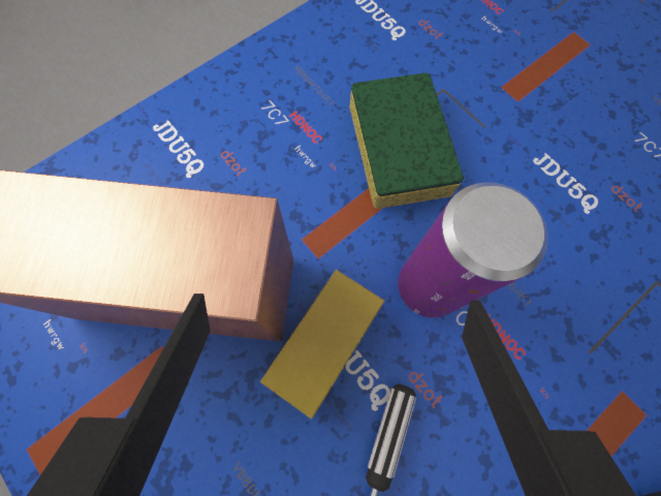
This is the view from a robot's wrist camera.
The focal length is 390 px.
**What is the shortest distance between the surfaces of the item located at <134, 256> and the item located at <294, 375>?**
approx. 0.7 centimeters

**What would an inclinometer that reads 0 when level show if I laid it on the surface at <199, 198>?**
approx. 0°

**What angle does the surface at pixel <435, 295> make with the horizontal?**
approx. 90°

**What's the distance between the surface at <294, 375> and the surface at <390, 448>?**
approx. 8.3 centimeters

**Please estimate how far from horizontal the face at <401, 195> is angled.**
approx. 89°

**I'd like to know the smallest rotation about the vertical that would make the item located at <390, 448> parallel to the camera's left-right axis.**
approx. 69°

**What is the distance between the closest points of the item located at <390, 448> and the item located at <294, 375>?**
approx. 3.8 centimeters

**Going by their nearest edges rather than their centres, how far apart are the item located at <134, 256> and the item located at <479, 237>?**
approx. 8.7 centimeters

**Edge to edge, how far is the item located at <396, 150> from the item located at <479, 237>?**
approx. 4.8 centimeters

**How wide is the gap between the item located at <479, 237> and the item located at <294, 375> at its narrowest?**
approx. 1.9 centimeters

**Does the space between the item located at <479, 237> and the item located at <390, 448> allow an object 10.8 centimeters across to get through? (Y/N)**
N

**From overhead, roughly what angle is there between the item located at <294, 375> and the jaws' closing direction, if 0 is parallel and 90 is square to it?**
approx. 58°

